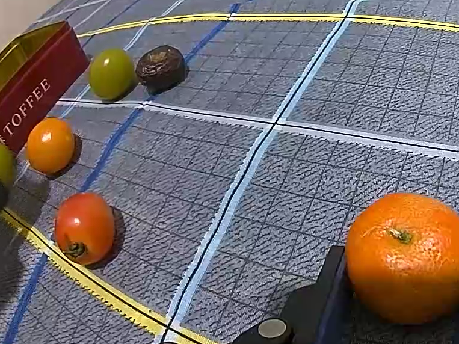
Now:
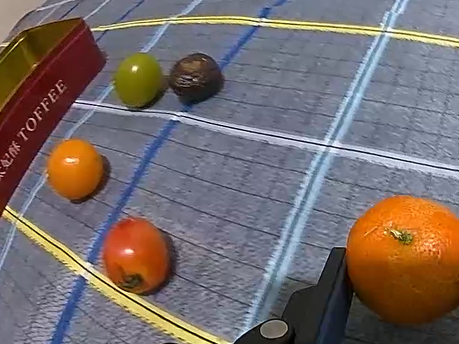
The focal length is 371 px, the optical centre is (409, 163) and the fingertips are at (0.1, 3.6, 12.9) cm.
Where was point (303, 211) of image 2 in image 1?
[241, 185]
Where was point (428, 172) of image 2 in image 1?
[371, 145]
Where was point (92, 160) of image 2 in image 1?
[62, 138]
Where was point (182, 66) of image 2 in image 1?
[149, 57]
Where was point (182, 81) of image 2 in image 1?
[146, 71]
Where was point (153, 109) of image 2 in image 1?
[123, 100]
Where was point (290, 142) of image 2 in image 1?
[239, 122]
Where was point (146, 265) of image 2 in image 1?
[91, 236]
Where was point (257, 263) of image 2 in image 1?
[193, 236]
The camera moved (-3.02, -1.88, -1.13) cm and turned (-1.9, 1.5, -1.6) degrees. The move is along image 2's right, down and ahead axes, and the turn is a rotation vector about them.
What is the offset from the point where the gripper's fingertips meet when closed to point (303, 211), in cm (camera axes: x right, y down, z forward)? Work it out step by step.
Same point in image 1: (241, 185)
Lens distortion: too large to triangulate
Estimated depth: about 16.1 cm
Right of the camera: about -4.8 cm
Down from the camera: about 2.2 cm
Offset = (right, down, depth) - fingertips = (-4.8, 2.2, 16.1) - (0.1, 3.6, 12.9) = (-4.9, -1.4, 3.2) cm
Between the fingers? no
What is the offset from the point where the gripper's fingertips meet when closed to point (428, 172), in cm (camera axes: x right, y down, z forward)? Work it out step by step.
Same point in image 1: (371, 145)
Lens distortion: small
Without the rotation = (371, 145) rotated by (1.9, -1.5, 1.6) degrees = (362, 131)
Disparity in x = 362 - 428 = -66 px
Pixels from centre = 362 - 409 = -47 px
Depth = (focal length * move right - pixels from centre * move ahead) / disparity = (371 * (-3.02) - (-47) * (-1.13)) / (-66) = (-1120.42 - 53.11) / (-66) = -1173.53 / (-66) = 17.8 cm
Right of the camera = (x - centre x) * depth / focal length = (428 - 409) * 17.8 / 371 = 0.9 cm
Down from the camera = (y - centre y) * depth / focal length = (172 - 163) * 17.8 / 371 = 0.4 cm
Offset = (right, down, depth) - fingertips = (0.9, 0.4, 17.8) - (0.1, 3.6, 12.9) = (0.8, -3.2, 4.9) cm
Between the fingers? no
